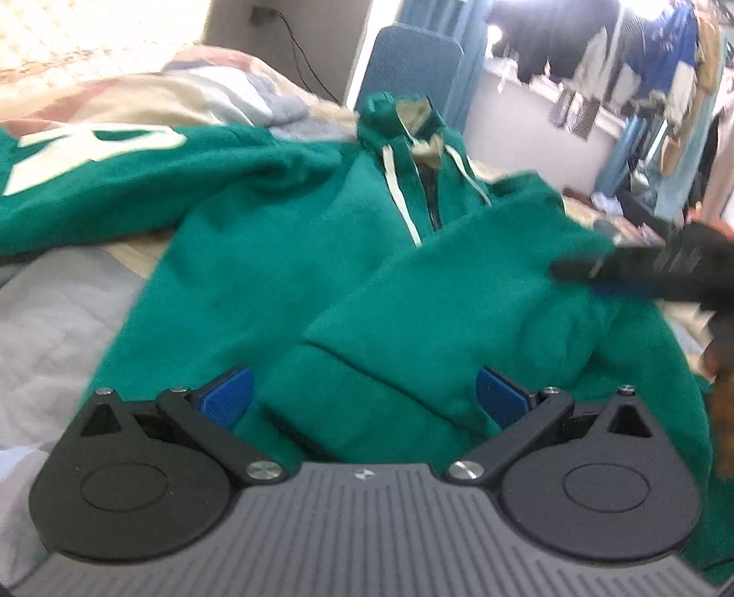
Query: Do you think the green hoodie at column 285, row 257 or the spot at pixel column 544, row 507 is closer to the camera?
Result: spot at pixel column 544, row 507
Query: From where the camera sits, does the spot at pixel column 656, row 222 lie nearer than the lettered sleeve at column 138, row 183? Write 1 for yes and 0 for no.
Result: 0
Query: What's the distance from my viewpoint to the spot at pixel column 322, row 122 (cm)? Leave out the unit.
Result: 69.9
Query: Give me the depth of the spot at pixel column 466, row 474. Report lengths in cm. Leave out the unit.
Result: 6.1
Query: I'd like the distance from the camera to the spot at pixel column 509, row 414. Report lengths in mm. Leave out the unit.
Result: 110
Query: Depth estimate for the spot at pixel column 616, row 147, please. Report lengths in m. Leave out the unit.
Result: 2.027
